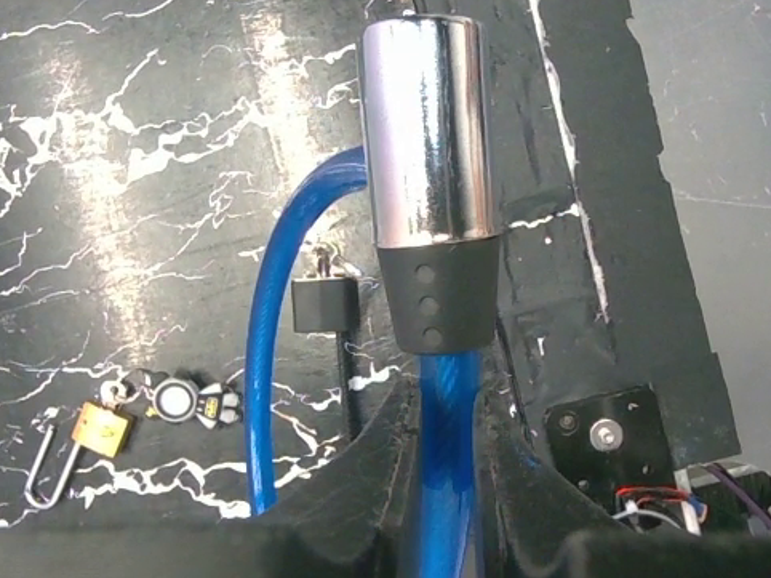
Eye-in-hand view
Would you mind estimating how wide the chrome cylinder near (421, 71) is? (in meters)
0.022 meters
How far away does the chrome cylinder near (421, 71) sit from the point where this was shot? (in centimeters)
11.8 centimeters
